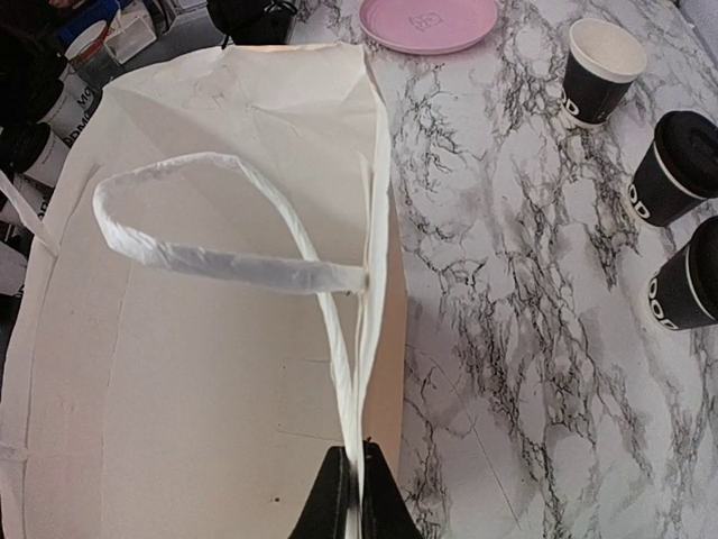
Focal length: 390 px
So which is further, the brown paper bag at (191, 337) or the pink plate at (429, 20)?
pink plate

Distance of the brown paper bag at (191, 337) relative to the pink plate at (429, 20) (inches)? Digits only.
21.0

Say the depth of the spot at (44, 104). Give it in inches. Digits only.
18.3

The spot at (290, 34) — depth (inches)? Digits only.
20.8

